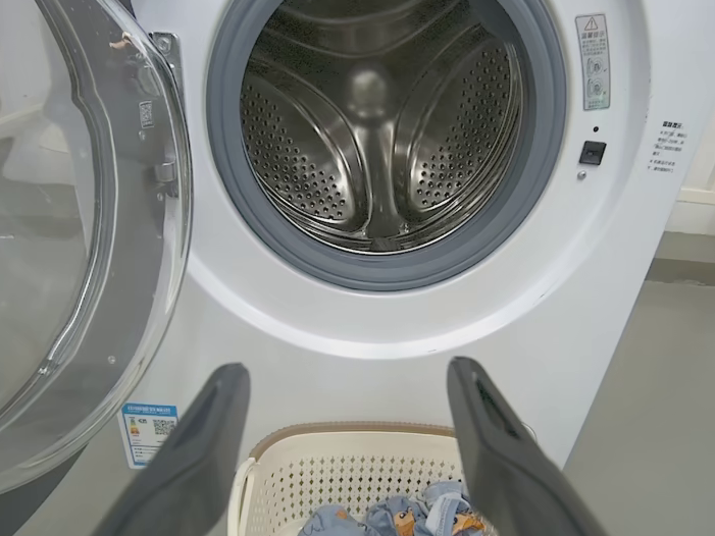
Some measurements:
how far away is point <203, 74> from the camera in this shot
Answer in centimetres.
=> Around 42.3 cm.
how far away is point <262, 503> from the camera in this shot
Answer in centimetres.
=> Around 51.4 cm.
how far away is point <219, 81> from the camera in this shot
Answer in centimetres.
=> Around 42.3 cm.
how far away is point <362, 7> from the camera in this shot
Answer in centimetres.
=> Around 63.0 cm.
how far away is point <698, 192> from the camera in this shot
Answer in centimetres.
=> Around 131.7 cm.
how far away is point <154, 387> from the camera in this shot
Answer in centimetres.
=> Around 54.6 cm.
